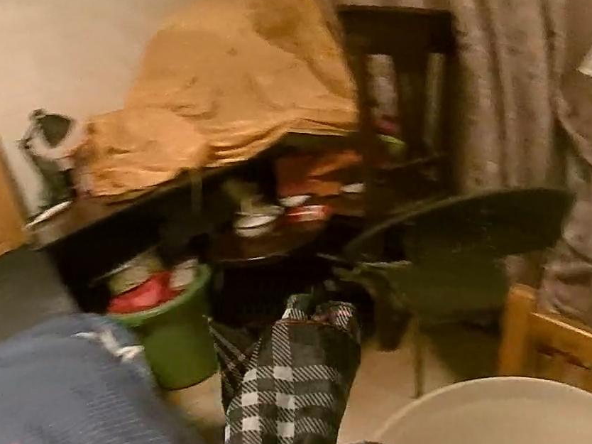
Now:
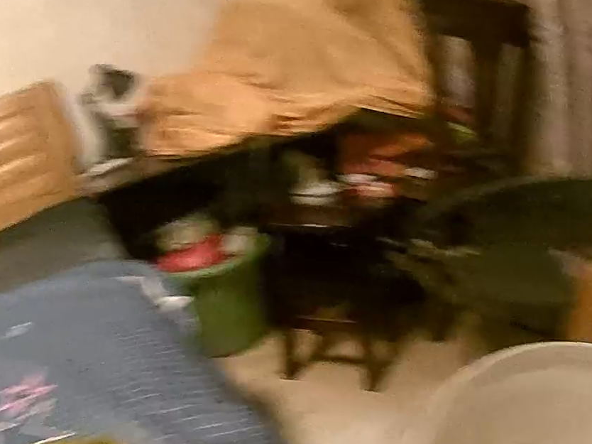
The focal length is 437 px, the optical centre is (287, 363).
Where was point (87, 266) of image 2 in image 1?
[45, 324]
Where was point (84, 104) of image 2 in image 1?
[23, 150]
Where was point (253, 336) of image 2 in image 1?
[205, 367]
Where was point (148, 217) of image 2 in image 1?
[94, 261]
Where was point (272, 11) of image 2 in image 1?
[200, 40]
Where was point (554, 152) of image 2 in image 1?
[485, 155]
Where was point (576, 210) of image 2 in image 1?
[506, 220]
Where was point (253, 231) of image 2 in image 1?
[196, 262]
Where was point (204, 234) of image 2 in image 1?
[148, 273]
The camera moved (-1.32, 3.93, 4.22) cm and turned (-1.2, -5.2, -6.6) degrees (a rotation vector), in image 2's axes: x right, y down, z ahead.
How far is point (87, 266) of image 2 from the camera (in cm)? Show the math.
Match in image 1: (45, 324)
Lens distortion: too large to triangulate
Depth by eye ≈ 72.2 cm
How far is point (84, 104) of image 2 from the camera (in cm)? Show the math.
Match in image 1: (23, 150)
Lens distortion: too large to triangulate
Depth by eye ≈ 139.5 cm
